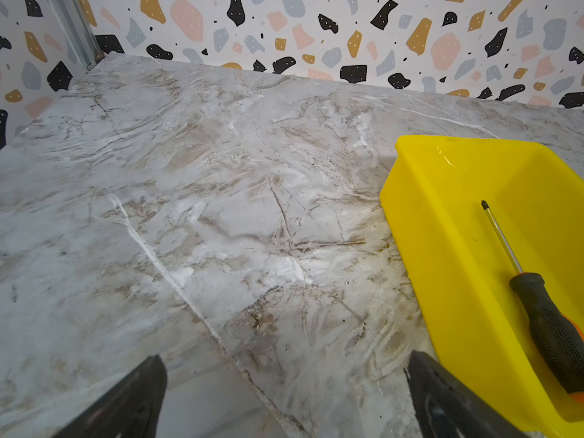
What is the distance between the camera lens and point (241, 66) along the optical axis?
51.6 centimetres

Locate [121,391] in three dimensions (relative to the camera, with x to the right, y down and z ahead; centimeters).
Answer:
(-5.2, 4.9, 7.2)

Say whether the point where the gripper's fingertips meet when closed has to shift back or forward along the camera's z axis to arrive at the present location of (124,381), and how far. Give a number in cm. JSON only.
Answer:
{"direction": "back", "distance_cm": 1.7}

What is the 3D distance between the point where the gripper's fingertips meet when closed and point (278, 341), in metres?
0.11

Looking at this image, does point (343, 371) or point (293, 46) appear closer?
point (343, 371)

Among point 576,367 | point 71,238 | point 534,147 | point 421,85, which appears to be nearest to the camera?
point 576,367

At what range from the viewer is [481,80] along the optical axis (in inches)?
21.15

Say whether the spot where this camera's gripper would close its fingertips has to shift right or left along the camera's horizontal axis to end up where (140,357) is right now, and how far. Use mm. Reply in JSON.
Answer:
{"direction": "left", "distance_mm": 113}

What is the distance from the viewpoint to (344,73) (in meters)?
0.53

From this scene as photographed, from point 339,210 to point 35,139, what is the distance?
1.285 ft

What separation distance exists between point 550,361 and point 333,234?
20.1cm

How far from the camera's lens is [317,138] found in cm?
37.6

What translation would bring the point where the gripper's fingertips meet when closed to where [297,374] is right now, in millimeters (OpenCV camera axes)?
(6, 58, 93)

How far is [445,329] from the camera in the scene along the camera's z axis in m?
0.19

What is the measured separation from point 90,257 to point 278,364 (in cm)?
19.4

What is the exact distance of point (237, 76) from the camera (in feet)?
1.54

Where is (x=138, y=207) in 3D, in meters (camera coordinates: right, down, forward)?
(-0.167, -0.011, 0.264)

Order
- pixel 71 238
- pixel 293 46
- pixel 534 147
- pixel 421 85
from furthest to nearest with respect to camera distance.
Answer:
pixel 421 85
pixel 293 46
pixel 534 147
pixel 71 238

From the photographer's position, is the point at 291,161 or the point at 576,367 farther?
the point at 291,161

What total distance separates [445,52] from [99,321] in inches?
26.50

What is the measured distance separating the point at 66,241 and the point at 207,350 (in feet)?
0.57

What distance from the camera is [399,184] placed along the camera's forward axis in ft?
0.84

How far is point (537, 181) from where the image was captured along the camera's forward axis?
0.914 feet

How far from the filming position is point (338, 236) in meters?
0.27

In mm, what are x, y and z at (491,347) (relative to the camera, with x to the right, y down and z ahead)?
(122, 74, 150)

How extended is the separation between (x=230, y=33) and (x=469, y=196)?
483 mm

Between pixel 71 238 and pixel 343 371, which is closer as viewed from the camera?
pixel 343 371
